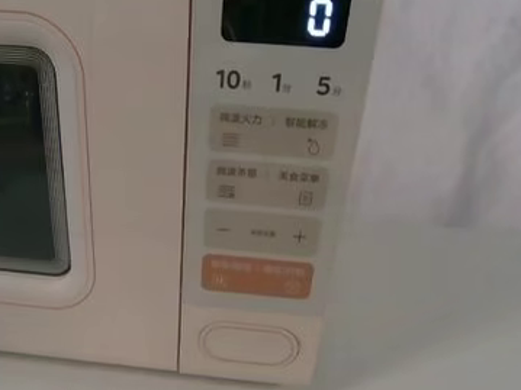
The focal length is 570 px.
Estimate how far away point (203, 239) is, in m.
0.298
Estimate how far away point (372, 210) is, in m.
0.647
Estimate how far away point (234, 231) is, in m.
0.293
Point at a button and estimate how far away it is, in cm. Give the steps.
Pixel: (235, 342)
Edges: (200, 339), (300, 349)
Apparent size = √((300 − 200)² + (349 − 339)²) = 100 px
True size ≈ 5.7 cm
Distance from the camera = focal length × true size / apparent size = 570 × 5.7 / 100 = 32.5 cm
